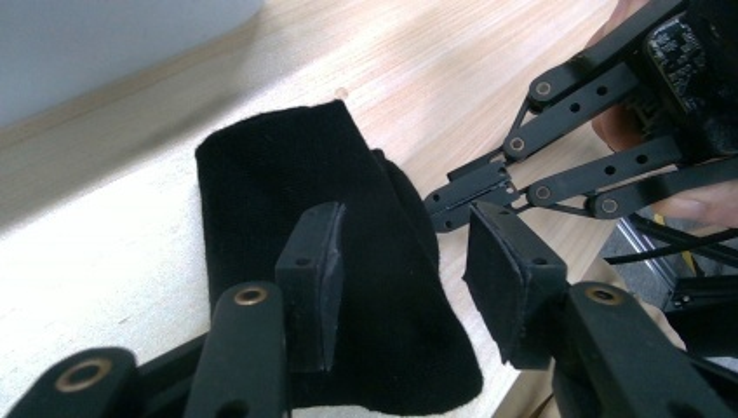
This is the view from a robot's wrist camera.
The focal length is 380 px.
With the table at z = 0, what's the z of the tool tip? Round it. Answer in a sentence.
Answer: I'd estimate 5 cm.
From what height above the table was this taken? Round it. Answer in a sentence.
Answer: The camera is at 14 cm.
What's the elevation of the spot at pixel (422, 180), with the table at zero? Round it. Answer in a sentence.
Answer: Its height is 0 cm.
